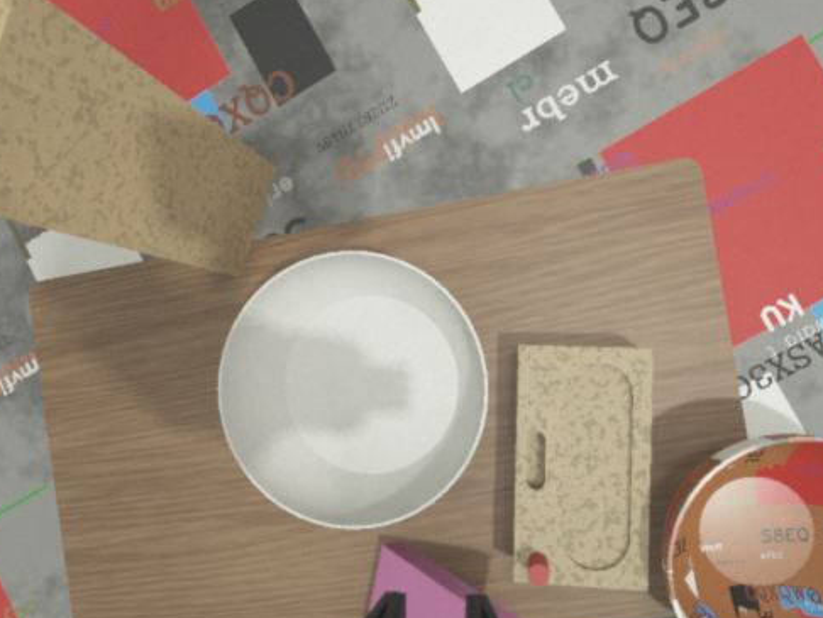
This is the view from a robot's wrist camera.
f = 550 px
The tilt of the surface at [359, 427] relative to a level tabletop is 0 degrees.
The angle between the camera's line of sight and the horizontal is 78 degrees.
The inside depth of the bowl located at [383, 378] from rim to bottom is 3.3 cm.
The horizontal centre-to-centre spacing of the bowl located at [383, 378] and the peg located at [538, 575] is 11.4 cm.
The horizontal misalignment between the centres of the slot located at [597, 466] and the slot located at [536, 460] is 2.7 cm.
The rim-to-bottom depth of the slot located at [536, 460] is 1.0 cm.
